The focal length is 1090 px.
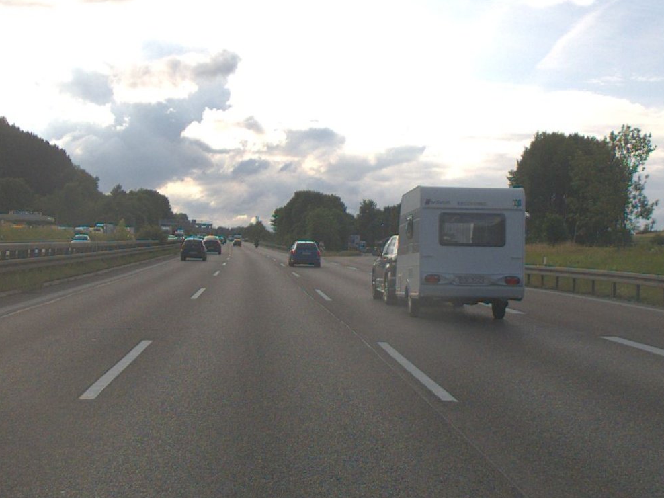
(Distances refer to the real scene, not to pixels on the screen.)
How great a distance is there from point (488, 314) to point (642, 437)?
14492mm

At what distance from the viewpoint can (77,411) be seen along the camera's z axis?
31.4 feet

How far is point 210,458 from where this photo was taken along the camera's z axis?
301 inches

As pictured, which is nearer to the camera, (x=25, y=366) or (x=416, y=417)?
(x=416, y=417)

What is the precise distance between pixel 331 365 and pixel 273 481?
20.8 feet

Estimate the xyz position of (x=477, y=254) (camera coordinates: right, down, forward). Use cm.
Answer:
(261, 9, 1961)

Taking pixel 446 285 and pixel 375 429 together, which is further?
pixel 446 285

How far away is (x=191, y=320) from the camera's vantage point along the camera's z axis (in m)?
20.1

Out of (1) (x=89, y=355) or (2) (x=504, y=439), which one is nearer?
(2) (x=504, y=439)

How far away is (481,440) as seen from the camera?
8397 mm

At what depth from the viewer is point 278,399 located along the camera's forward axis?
34.5 feet

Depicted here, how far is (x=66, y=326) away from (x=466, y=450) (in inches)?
466

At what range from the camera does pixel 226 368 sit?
13.0 m

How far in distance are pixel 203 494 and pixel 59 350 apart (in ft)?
28.7

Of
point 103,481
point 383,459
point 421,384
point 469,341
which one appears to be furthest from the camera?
point 469,341

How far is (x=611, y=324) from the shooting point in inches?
820

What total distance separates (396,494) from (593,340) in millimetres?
11235

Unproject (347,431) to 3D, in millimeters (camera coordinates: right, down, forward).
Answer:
(120, 1423, 8910)

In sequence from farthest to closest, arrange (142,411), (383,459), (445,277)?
1. (445,277)
2. (142,411)
3. (383,459)

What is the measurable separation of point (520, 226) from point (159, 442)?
41.7 feet

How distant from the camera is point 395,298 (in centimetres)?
2547

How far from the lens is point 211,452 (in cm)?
790

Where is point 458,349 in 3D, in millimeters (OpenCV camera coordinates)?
(1781, 1366, 15509)
